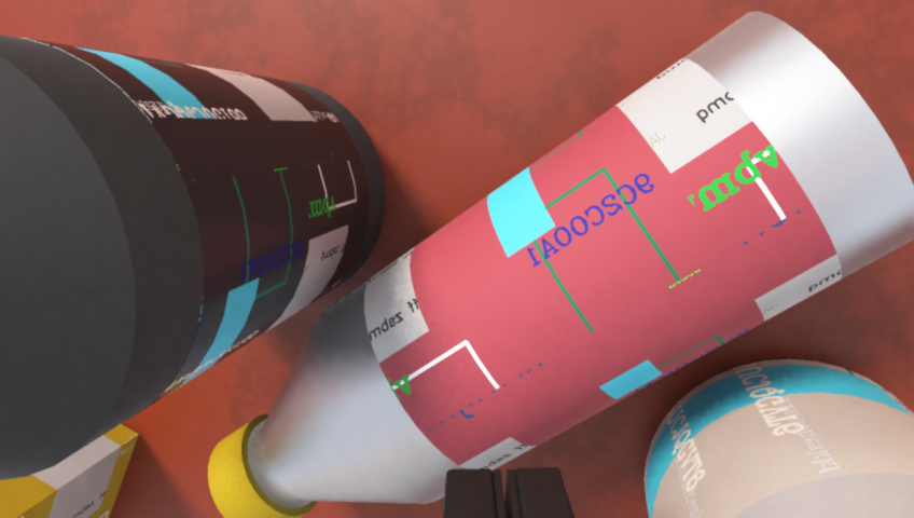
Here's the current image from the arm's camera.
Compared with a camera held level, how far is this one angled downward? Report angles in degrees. 73
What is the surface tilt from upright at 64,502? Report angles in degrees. 0
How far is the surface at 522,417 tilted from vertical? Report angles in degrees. 60
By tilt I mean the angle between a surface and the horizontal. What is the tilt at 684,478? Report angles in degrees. 90
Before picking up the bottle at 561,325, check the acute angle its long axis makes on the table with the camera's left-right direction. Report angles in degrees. 36
